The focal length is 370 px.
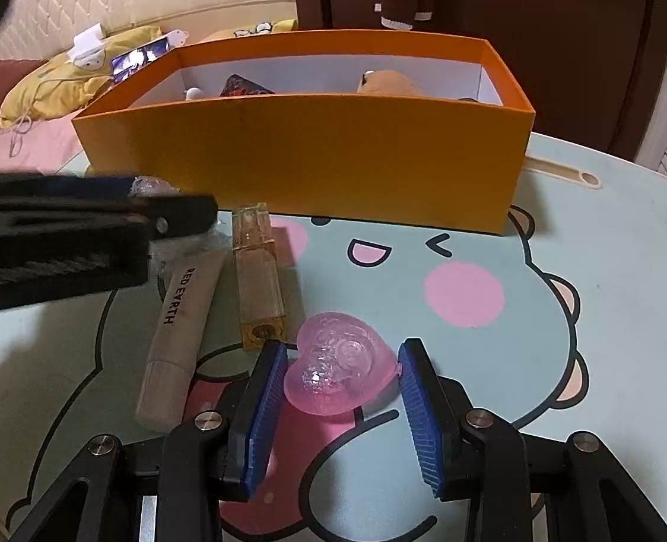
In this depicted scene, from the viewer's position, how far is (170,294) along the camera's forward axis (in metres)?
0.139

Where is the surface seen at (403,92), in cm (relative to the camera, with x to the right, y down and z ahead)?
(4.3, -11.0, 20.4)

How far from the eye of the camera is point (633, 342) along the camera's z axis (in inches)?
4.74

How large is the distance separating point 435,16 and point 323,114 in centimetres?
64.1

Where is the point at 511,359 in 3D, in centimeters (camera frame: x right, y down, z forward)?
(6.8, 3.4, 12.5)

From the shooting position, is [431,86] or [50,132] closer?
[431,86]

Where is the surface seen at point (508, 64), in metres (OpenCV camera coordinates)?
(0.349, -0.410, 0.584)

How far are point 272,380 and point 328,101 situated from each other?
4.09 inches

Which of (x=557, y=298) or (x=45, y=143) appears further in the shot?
(x=45, y=143)

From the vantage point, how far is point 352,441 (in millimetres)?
111

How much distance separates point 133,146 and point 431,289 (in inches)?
6.55

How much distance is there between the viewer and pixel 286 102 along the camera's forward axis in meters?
0.135

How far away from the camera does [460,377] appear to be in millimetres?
123

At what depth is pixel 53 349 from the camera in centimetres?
13.8

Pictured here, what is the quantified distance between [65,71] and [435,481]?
97.2 cm

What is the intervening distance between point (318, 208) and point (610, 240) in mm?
164

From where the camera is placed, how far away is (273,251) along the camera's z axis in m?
0.149

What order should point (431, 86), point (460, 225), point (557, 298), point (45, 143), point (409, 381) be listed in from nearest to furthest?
point (409, 381) → point (557, 298) → point (460, 225) → point (431, 86) → point (45, 143)

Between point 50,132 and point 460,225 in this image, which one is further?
point 50,132

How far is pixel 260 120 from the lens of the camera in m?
0.144

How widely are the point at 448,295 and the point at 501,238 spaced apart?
0.049 meters

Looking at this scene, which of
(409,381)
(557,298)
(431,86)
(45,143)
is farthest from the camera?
(45,143)

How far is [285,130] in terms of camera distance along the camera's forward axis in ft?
0.480
